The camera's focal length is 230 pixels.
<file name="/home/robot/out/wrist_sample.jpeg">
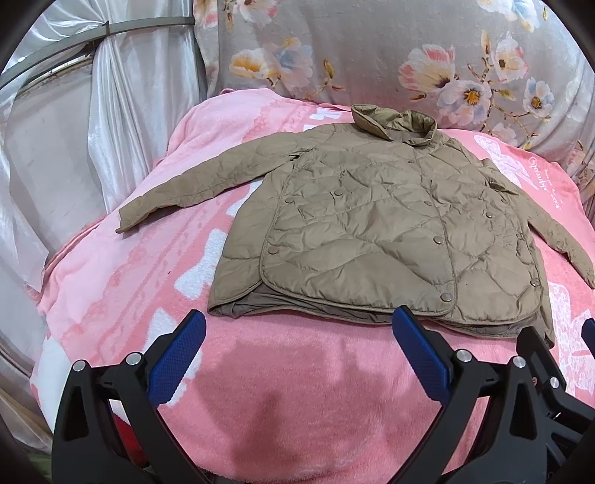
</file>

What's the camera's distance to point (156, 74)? around 39.8 centimetres
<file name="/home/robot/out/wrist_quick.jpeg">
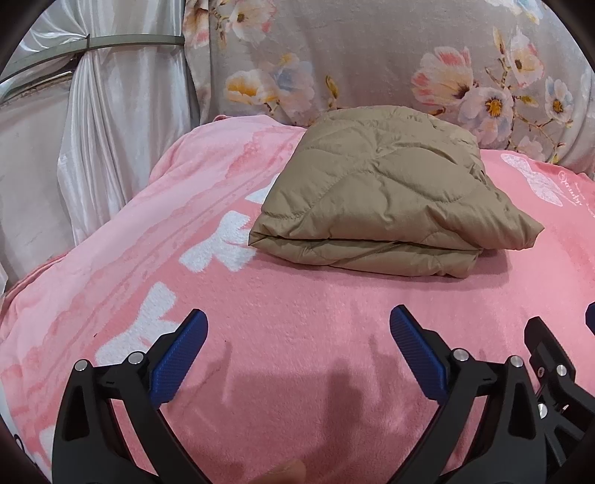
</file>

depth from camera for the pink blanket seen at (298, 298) around 18.4 centimetres
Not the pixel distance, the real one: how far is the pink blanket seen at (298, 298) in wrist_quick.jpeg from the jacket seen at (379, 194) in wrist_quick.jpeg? around 10.5 centimetres
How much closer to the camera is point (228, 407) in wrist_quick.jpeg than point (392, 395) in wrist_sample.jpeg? 4.8 centimetres
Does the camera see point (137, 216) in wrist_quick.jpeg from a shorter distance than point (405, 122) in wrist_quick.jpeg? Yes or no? no
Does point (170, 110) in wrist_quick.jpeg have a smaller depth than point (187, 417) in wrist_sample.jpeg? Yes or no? no
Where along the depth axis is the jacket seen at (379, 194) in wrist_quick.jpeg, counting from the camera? around 16.3 centimetres
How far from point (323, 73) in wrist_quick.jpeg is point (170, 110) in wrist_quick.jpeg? around 43.8 centimetres
